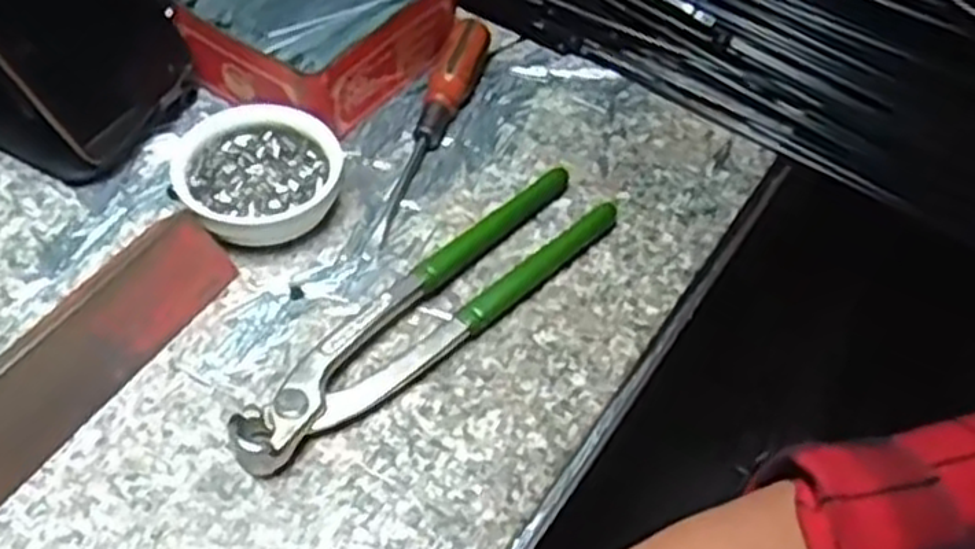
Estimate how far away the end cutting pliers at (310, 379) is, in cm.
40.0
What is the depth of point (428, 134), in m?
0.45
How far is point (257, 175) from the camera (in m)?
0.42
